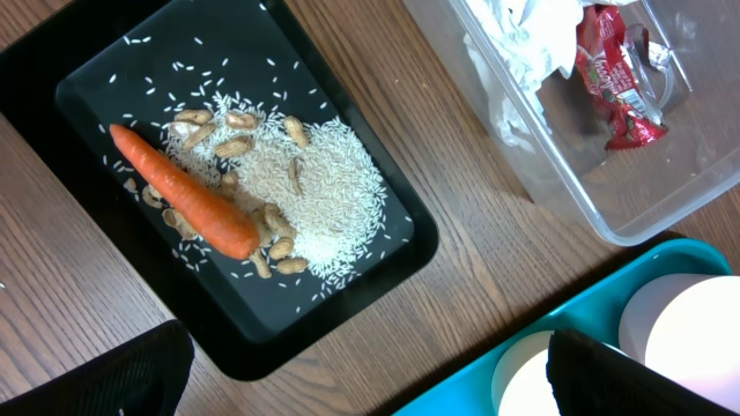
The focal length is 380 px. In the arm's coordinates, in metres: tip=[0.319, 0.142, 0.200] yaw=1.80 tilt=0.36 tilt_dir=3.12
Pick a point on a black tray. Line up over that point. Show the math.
Black tray: at (250, 342)
Spot straight below the gripper: (346, 224)
Offset right in the picture ~ -0.078 m
Offset up in the picture ~ -0.099 m
Picture right, in the arm's axes = (cos(yaw), sin(yaw)) = (cos(1.80), sin(1.80)) = (-0.227, 0.974)
Picture up, in the arm's axes = (-sin(yaw), cos(yaw)) = (-0.974, -0.227)
Move = offset right * picture right + offset up * picture up = -0.078 * (-0.227, 0.974) + (-0.099) * (-0.974, -0.227) = (0.114, -0.053) m
New position = tip + move = (0.319, 0.142) + (0.114, -0.053) = (0.433, 0.089) m
Distance to move = sqrt(0.114**2 + (-0.053)**2) = 0.126 m
Already lined up (within 0.02 m)? 0.126 >= 0.02, so no
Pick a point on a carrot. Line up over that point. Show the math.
Carrot: at (227, 229)
Spot straight below the gripper: (346, 224)
Offset right in the picture ~ -0.084 m
Offset up in the picture ~ 0.000 m
Picture right, in the arm's axes = (cos(yaw), sin(yaw)) = (cos(1.80), sin(1.80)) = (-0.227, 0.974)
Picture up, in the arm's axes = (-sin(yaw), cos(yaw)) = (-0.974, -0.227)
Move = offset right * picture right + offset up * picture up = -0.084 * (-0.227, 0.974) + 0.000 * (-0.974, -0.227) = (0.019, -0.082) m
New position = tip + move = (0.319, 0.142) + (0.019, -0.082) = (0.338, 0.060) m
Distance to move = sqrt(0.019**2 + (-0.082)**2) = 0.084 m
Already lined up (within 0.02 m)? 0.084 >= 0.02, so no
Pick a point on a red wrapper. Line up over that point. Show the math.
Red wrapper: at (602, 61)
Spot straight below the gripper: (346, 224)
Offset right in the picture ~ 0.172 m
Offset up in the picture ~ 0.119 m
Picture right, in the arm's axes = (cos(yaw), sin(yaw)) = (cos(1.80), sin(1.80)) = (-0.227, 0.974)
Picture up, in the arm's axes = (-sin(yaw), cos(yaw)) = (-0.974, -0.227)
Move = offset right * picture right + offset up * picture up = 0.172 * (-0.227, 0.974) + 0.119 * (-0.974, -0.227) = (-0.155, 0.141) m
New position = tip + move = (0.319, 0.142) + (-0.155, 0.141) = (0.164, 0.283) m
Distance to move = sqrt((-0.155)**2 + 0.141**2) = 0.210 m
Already lined up (within 0.02 m)? 0.210 >= 0.02, so no
